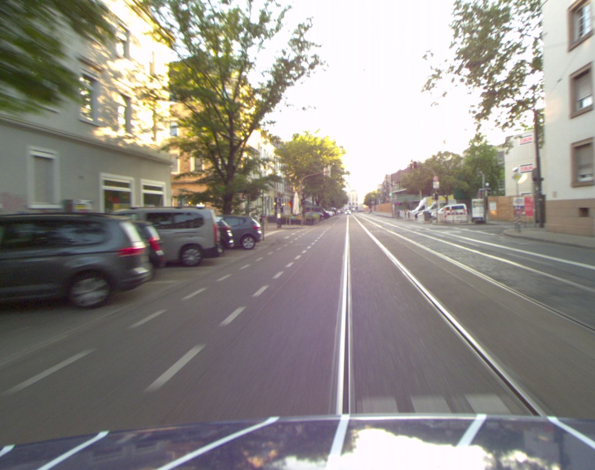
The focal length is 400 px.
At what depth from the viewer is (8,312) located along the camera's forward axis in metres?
7.10

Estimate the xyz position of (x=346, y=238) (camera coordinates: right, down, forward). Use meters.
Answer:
(2.93, 0.19, 22.72)

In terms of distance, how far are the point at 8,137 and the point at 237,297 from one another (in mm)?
10345

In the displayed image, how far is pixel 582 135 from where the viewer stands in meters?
16.2

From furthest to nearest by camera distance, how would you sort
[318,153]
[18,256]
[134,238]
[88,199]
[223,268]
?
[318,153] → [88,199] → [223,268] → [134,238] → [18,256]

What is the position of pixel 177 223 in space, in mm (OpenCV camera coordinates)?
(-3427, -381, 12412)

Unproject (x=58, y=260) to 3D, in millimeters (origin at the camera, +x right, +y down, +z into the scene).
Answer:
(-3853, 401, 7218)

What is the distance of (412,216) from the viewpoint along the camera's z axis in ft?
177

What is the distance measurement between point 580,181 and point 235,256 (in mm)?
15715

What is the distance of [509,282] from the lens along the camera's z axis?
8.27 meters

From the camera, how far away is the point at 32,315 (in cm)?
772

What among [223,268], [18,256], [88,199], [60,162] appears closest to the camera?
[18,256]

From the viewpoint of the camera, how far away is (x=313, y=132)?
6835cm

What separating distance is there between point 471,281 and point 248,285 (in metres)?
5.17

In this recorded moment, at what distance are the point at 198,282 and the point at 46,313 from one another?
3536 mm

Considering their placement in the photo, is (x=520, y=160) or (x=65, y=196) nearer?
(x=65, y=196)

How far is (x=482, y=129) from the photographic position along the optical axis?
25.6 m

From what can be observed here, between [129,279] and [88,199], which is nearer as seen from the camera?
[129,279]

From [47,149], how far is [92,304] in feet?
34.4

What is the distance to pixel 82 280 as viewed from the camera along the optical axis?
24.8 feet

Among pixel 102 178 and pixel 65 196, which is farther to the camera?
pixel 102 178

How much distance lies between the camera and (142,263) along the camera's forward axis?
8.55m

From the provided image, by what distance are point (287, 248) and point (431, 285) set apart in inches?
460
